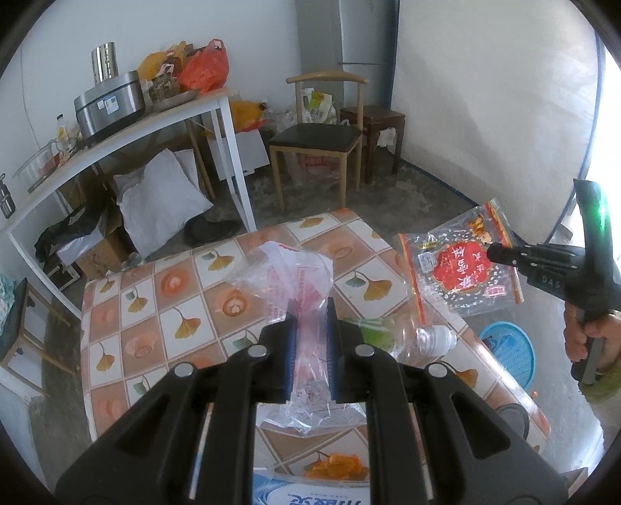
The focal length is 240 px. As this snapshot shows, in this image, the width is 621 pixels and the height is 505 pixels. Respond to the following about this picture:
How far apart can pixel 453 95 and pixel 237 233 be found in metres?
1.549

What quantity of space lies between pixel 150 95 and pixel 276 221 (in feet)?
2.907

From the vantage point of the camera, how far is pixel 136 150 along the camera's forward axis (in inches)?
50.69

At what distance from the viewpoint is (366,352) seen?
0.252ft

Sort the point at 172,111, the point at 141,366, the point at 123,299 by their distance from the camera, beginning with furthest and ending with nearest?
the point at 172,111
the point at 123,299
the point at 141,366

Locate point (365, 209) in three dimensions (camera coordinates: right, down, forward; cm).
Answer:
(29.7, -21.0, 128.4)

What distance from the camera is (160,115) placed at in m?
0.531

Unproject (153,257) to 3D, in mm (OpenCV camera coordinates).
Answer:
(-877, 56, 1114)

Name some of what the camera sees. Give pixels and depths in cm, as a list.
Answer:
- tiled worktop [155,311]: 34.7 cm

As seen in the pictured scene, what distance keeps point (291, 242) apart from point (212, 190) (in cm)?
130.8

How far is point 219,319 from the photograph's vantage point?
0.338 metres

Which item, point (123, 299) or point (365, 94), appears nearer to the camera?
point (123, 299)

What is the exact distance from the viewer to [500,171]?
102.0 cm

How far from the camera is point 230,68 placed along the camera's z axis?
1.464 metres

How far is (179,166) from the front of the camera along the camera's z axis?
1.147m

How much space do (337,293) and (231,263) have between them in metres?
0.196

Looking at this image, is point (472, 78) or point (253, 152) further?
point (253, 152)

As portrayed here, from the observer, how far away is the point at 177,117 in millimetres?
582
